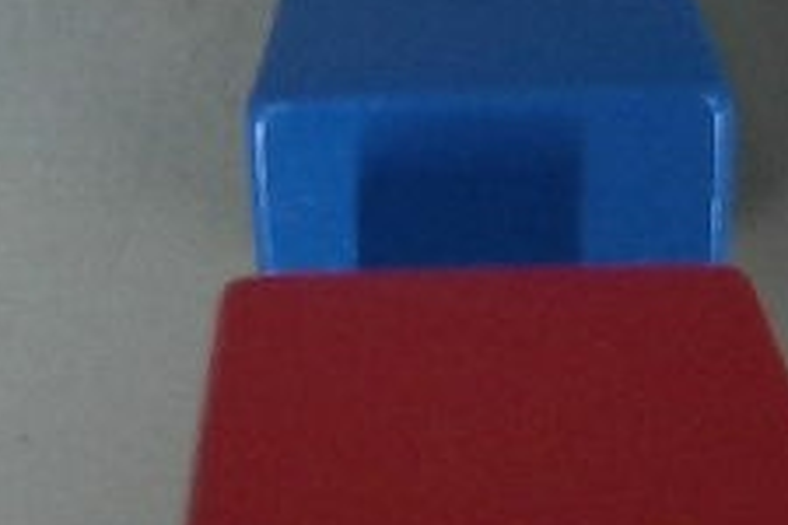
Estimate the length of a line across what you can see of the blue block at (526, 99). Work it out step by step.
True size ≈ 4.8 cm
Endpoints: (249, 106), (729, 94)
Size in pixels = √((729 - 249)² + (106 - 94)²) = 480 px
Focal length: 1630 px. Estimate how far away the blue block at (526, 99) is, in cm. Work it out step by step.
Distance = focal length × true size / size in pixels = 1630 × 4.8 / 480 = 16.3 cm
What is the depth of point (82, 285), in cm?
23.3
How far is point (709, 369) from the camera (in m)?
0.14
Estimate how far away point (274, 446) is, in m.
0.13
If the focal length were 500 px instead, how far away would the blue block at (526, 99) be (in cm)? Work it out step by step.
Distance = focal length × true size / size in pixels = 500 × 4.8 / 480 = 5.0 cm
